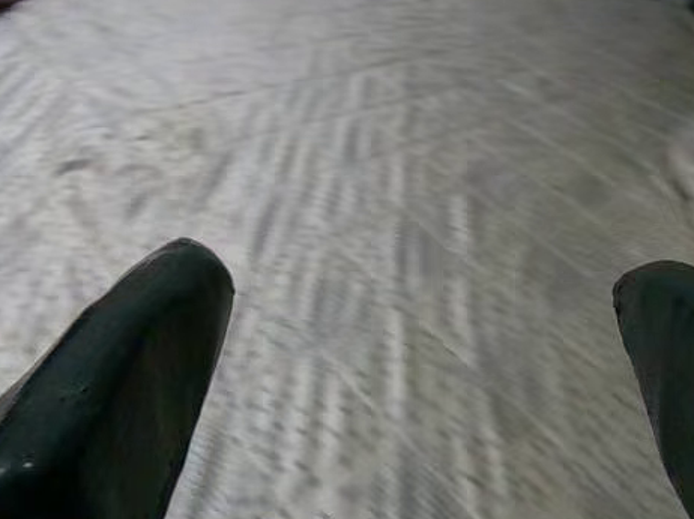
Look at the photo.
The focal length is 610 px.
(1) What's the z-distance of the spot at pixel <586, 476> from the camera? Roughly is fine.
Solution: 18 in
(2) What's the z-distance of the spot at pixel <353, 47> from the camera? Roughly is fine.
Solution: 36 in
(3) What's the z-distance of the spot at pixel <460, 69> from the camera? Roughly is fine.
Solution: 36 in
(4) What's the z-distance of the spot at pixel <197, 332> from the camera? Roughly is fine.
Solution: 3 in
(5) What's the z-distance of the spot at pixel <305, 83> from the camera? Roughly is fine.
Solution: 32 in
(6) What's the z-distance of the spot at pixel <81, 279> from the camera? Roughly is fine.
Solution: 21 in
